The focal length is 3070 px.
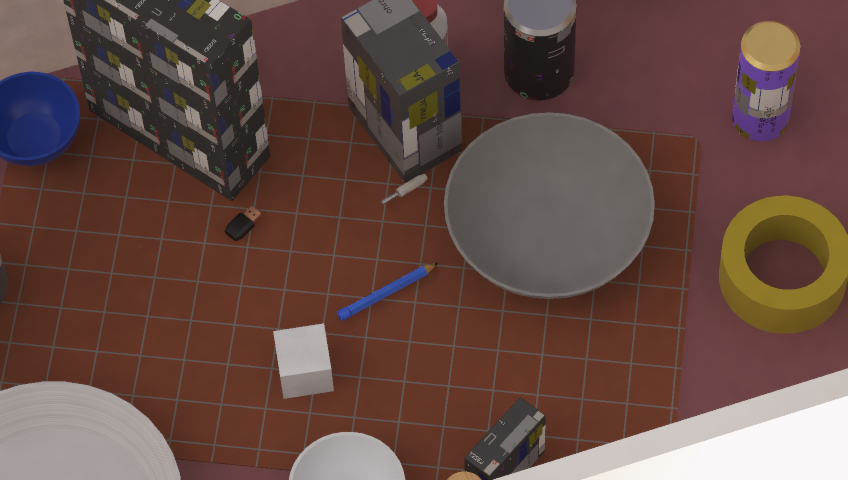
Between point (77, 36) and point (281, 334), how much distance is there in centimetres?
32.8

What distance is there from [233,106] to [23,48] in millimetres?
699

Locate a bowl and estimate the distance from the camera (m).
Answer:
(549, 205), 2.822 m

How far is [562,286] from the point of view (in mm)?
2770

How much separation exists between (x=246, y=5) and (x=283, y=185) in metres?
0.622

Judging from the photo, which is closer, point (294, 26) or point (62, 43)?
point (294, 26)

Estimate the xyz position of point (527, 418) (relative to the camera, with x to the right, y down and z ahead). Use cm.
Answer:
(8.9, 15.4, 264.0)

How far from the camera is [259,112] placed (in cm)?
277.6

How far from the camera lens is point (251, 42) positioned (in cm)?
267.5

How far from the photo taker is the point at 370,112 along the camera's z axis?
9.249ft

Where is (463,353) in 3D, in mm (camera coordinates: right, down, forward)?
(35, 102, 2757)

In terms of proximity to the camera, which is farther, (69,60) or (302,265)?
(69,60)

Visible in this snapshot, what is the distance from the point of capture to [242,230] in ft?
9.221

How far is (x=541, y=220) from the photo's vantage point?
281.4 cm

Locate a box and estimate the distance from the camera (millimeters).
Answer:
(176, 82), 2699 millimeters

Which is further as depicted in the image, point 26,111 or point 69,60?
point 69,60

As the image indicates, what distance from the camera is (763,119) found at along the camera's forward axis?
9.232ft

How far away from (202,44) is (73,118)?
266 mm

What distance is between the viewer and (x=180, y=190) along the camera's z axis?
2843 millimetres
